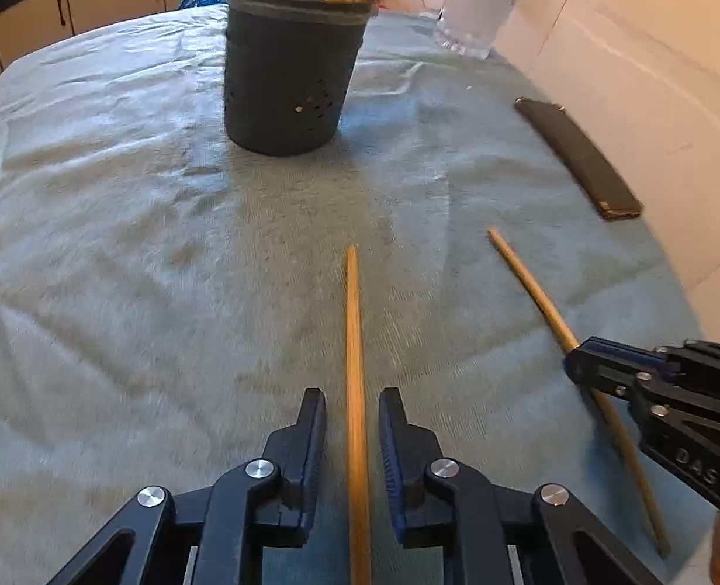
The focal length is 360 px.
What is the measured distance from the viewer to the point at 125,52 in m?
0.253

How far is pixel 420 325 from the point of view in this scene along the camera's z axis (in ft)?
0.546

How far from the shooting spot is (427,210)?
0.206 meters

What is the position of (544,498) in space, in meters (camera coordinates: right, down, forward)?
(0.042, 0.046, 0.063)

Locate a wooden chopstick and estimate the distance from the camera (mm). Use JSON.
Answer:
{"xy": [356, 362], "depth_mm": 148}

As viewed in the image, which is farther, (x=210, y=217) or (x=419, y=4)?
(x=419, y=4)

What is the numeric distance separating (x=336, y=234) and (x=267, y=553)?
150mm

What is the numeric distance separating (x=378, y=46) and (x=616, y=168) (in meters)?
0.384

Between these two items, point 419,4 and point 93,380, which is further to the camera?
point 419,4

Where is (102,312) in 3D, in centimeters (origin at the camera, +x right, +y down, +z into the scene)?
(-11.7, 0.8, 13.3)

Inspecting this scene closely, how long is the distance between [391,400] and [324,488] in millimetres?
47

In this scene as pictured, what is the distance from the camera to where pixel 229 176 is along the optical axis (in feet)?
0.617

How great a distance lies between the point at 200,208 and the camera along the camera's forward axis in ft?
0.566

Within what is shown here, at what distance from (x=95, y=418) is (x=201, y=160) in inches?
6.02

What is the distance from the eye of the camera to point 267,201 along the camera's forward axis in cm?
18.4

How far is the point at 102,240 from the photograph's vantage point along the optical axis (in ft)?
0.494

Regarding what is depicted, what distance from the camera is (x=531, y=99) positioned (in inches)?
13.82

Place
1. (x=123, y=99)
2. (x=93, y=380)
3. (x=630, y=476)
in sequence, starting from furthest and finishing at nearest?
(x=123, y=99) > (x=630, y=476) > (x=93, y=380)

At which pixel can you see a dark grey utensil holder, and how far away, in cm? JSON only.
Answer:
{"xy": [289, 75], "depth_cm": 15.6}
